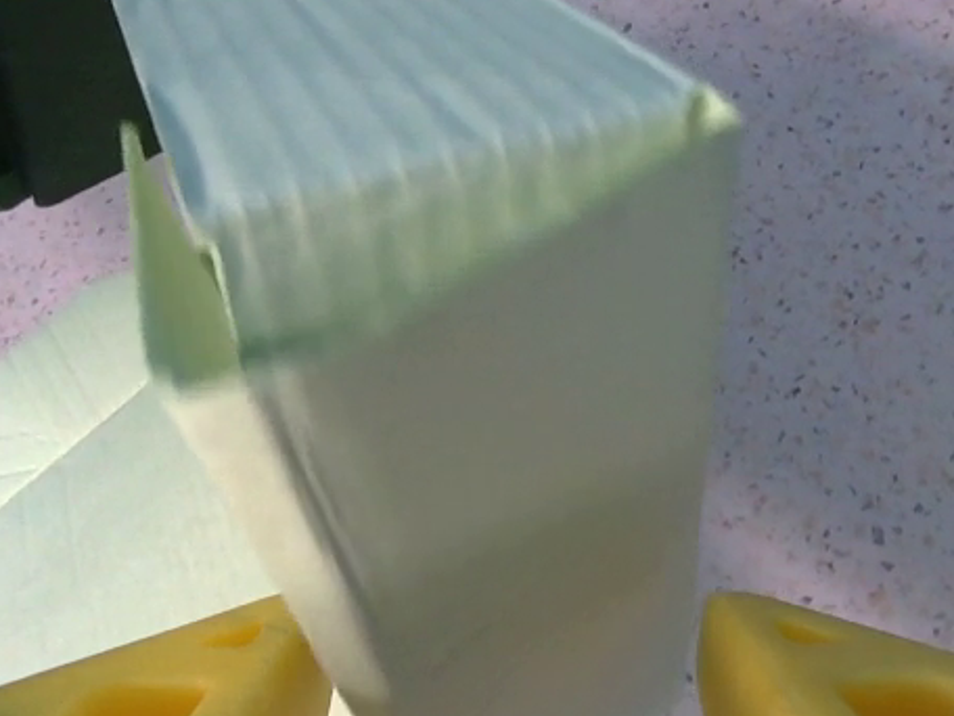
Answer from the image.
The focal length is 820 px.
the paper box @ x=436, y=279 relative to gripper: Left 0.6 centimetres / up 4.9 centimetres / back 1.3 centimetres.
